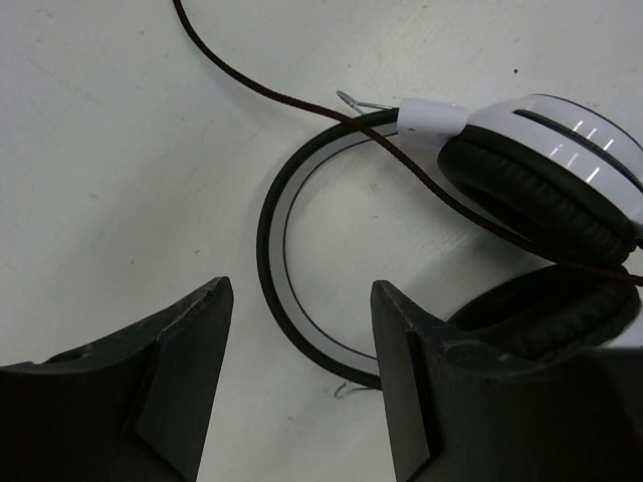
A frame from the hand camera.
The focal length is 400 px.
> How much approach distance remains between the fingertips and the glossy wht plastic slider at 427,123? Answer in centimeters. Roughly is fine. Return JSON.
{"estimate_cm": 9}
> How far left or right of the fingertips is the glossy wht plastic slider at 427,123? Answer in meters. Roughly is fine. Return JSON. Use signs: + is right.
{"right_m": 0.06}
